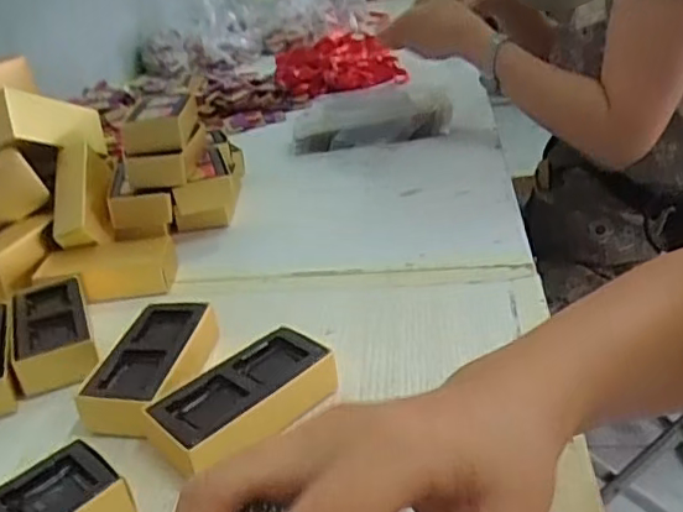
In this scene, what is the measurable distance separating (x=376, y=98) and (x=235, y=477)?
0.855 meters

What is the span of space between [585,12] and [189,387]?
65.5 centimetres

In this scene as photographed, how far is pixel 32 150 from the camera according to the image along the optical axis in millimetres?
678

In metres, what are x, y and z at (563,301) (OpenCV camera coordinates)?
(0.280, 0.057, 0.884)

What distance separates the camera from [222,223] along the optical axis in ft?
2.351

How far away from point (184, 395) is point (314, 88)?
823 mm

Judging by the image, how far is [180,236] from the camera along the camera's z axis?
0.701 meters

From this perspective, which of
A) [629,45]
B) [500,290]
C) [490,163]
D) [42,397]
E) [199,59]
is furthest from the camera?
[199,59]

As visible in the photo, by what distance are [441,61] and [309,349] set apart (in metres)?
0.534

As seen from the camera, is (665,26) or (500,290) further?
(665,26)

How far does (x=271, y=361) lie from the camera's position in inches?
17.90

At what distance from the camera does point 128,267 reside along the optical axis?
604 mm

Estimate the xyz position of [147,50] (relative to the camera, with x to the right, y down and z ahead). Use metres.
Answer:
(-0.424, -0.451, 1.522)

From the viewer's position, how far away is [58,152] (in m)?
0.703

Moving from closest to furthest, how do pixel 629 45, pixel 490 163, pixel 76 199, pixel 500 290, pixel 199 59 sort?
1. pixel 500 290
2. pixel 76 199
3. pixel 629 45
4. pixel 490 163
5. pixel 199 59

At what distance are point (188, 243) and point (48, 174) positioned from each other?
0.512ft

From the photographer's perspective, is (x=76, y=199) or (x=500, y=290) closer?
(x=500, y=290)

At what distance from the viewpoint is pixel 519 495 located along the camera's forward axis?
0.184 metres

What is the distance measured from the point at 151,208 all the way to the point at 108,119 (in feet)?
1.604

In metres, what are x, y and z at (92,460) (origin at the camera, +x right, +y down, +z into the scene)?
(-0.139, 0.114, 0.387)

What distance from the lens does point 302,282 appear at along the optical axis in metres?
0.599

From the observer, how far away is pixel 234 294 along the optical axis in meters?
0.601
